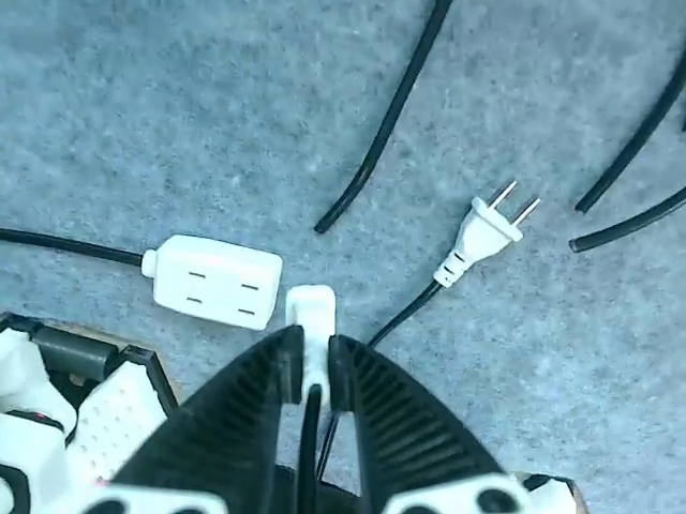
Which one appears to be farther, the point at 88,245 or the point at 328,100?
the point at 88,245

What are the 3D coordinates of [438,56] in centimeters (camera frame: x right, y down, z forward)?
(3.1, -7.4, 17.9)

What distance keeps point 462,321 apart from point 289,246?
0.280ft

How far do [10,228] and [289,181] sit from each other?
0.124 m

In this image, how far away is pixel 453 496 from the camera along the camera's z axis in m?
0.075

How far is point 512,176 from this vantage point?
19.5 centimetres

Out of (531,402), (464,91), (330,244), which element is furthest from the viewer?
(531,402)

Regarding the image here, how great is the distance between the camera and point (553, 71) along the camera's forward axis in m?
0.180

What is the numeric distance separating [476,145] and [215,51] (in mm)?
105

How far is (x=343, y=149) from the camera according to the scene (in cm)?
19.2

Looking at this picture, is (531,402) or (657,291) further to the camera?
(531,402)

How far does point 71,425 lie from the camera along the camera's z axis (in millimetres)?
222

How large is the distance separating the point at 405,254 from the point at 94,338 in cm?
15.2

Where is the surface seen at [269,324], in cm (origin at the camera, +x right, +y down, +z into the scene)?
(-4.0, 3.1, 22.4)

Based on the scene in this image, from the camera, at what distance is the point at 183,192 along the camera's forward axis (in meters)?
0.200

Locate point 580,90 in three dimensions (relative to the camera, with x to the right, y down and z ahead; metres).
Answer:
(0.084, -0.063, 0.182)

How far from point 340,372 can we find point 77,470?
0.188m

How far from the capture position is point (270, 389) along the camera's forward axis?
10.3 centimetres

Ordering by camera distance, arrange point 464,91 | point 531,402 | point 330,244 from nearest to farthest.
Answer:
point 464,91, point 330,244, point 531,402

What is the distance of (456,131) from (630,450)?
0.624 ft

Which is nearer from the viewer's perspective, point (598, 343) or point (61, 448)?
point (61, 448)

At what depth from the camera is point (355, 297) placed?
217mm

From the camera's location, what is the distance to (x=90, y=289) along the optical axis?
0.718 feet
